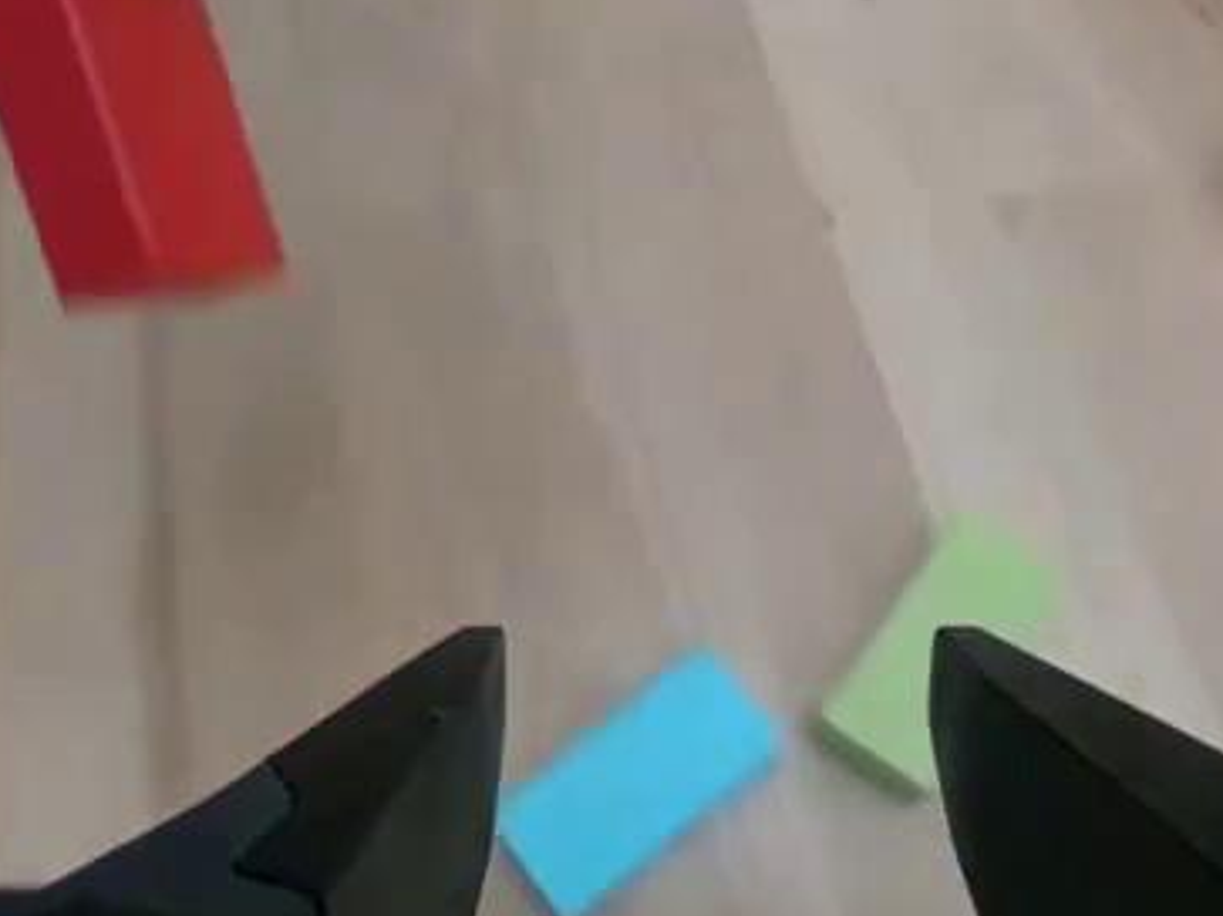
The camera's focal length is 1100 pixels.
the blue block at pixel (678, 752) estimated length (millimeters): 59
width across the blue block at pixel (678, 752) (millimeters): 28
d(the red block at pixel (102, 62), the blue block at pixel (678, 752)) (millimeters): 171
